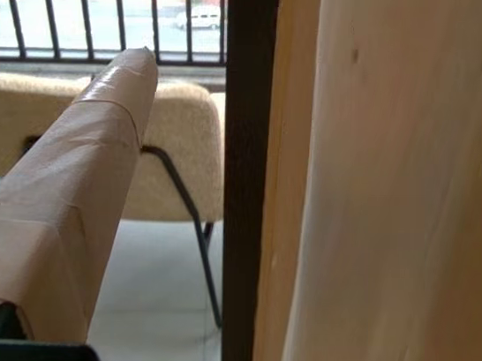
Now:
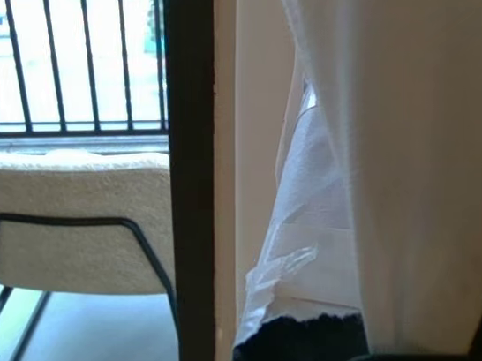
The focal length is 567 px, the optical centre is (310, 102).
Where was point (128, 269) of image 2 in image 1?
[156, 197]
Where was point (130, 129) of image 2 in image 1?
[156, 59]
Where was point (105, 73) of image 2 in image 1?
[132, 3]
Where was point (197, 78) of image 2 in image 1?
[260, 0]
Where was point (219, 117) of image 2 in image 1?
[280, 43]
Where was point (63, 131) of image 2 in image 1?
[90, 58]
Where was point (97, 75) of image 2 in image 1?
[125, 5]
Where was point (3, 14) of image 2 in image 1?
out of view
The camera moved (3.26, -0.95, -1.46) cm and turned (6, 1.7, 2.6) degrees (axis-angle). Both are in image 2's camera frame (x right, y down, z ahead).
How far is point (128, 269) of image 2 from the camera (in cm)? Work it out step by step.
Match in image 1: (156, 197)
Lens distortion: small
Corrected for the turn = (156, 197) rotated by (-6, -1.7, -2.6) degrees = (140, 268)
Disparity in x = 140 - 128 = 12 px
Pixels from centre = 140 - 310 = -170 px
Depth = (focal length * move right - pixels from centre * move ahead) / disparity = (567 * 3.26 - (-170) * (-1.46)) / 12 = (1848.42 - 248.2) / 12 = 1600.22 / 12 = 133.4 cm
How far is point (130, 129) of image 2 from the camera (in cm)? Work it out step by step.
Match in image 1: (156, 59)
Lens distortion: small
Corrected for the turn = (156, 59) rotated by (-6, -1.7, -2.6) degrees = (138, 126)
Disparity in x = 138 - 130 = 8 px, too small to triangulate
Estimated depth ≈ 217.8 cm
